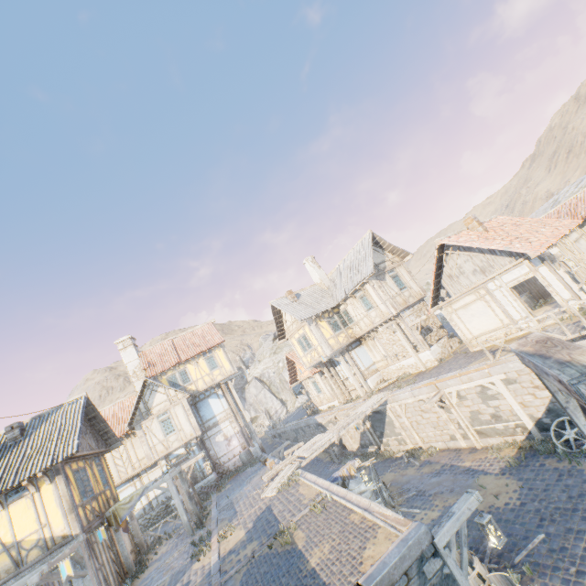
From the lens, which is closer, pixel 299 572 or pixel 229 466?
pixel 299 572

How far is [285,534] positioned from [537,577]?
6.52 meters

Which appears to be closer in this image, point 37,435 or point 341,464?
point 37,435

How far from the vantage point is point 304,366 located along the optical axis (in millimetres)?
24547

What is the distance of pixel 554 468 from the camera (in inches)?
398

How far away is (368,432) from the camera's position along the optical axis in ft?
65.9

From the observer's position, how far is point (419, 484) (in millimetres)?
13773

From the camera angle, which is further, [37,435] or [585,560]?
[37,435]

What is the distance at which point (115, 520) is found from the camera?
13992 millimetres

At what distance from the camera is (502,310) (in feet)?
48.1

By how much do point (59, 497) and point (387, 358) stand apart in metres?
19.7

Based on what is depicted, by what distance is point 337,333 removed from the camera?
22.4 m

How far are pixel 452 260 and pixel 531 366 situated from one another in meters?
15.1

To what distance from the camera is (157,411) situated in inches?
918

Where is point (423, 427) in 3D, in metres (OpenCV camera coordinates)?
(7.30, 7.50, 16.39)

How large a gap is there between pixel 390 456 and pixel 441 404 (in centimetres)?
625

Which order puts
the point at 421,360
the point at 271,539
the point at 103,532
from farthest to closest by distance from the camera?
1. the point at 421,360
2. the point at 103,532
3. the point at 271,539

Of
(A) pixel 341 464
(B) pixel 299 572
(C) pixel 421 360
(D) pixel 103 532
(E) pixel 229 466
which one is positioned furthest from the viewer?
(E) pixel 229 466

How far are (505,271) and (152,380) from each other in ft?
80.9

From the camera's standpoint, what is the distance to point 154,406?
2338 centimetres

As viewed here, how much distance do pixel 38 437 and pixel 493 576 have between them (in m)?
17.8

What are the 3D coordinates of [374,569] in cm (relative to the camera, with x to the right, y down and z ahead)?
(157, 528, 560)

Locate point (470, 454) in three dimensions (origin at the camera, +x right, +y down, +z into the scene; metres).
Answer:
(8.30, 7.57, 13.73)
